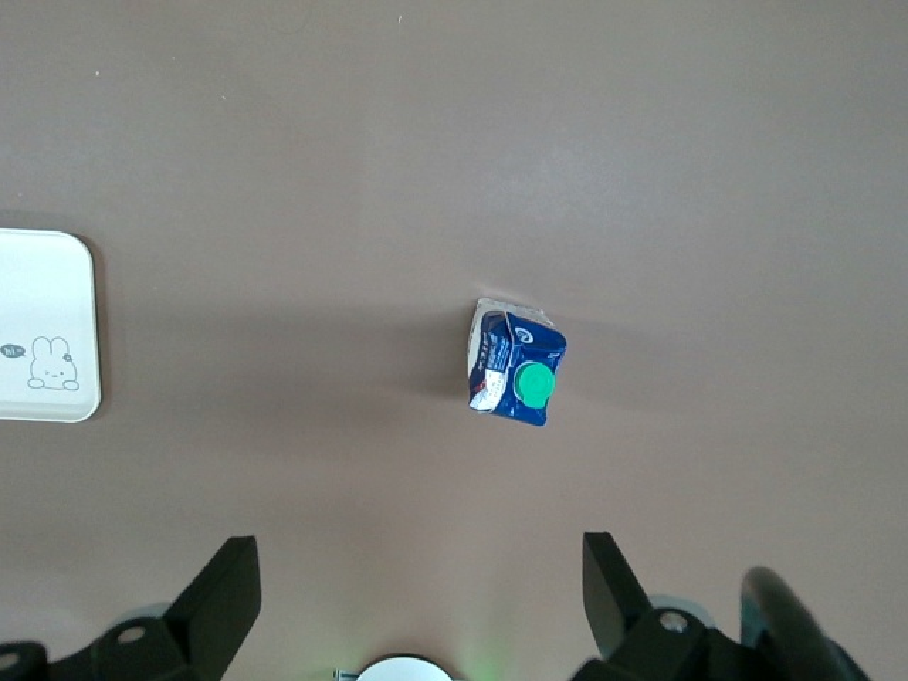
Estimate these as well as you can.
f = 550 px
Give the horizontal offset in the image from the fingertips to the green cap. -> right: 7.3 centimeters
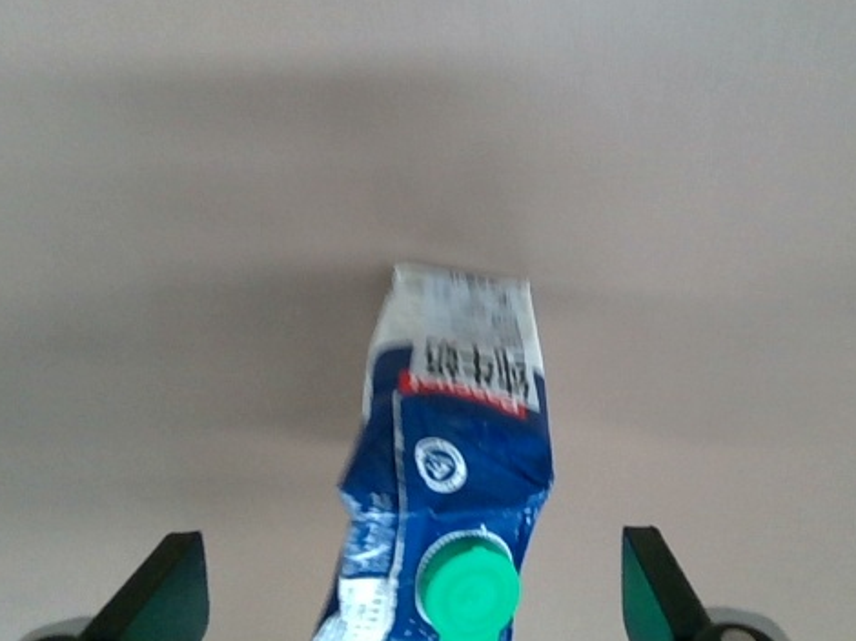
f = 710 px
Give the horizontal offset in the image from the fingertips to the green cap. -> right: 1.4 centimeters
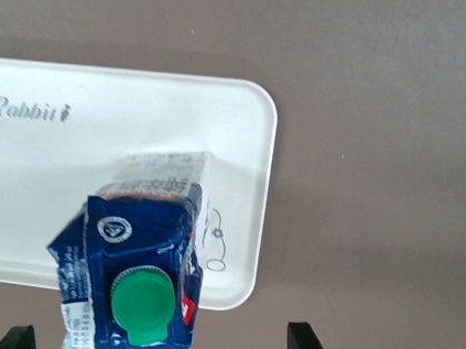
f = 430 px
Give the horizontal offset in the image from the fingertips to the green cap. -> left: 1.2 centimeters
